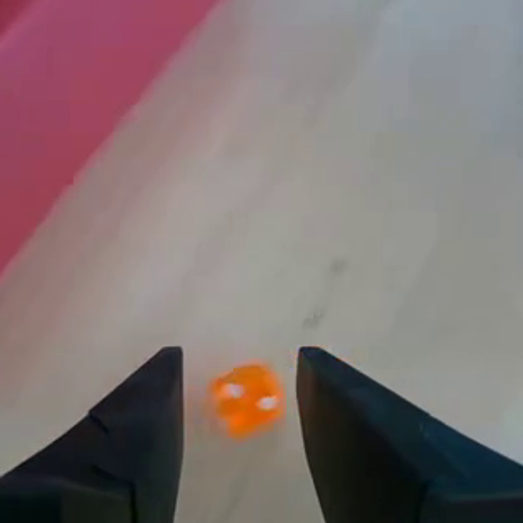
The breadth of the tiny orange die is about 1.9 centimeters.
